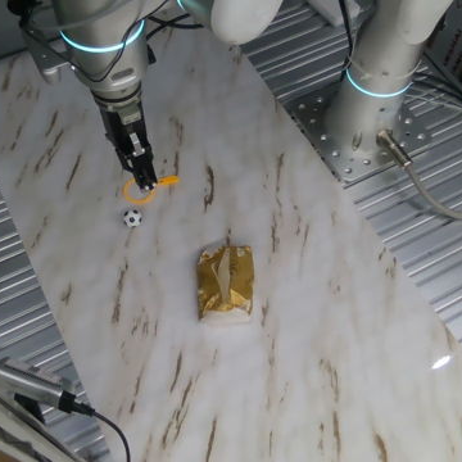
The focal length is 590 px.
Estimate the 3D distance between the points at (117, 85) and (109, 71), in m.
0.027
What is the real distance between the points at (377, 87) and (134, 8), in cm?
55.1
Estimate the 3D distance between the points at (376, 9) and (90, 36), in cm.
51.2
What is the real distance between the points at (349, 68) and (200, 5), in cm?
52.3
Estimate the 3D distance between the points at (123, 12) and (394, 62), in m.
0.537
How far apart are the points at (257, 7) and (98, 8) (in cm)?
17.0
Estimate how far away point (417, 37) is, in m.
0.969
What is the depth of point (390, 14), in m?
0.931
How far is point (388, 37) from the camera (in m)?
0.971
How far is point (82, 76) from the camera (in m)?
0.737
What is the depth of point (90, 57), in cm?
70.5
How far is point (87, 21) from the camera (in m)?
0.646
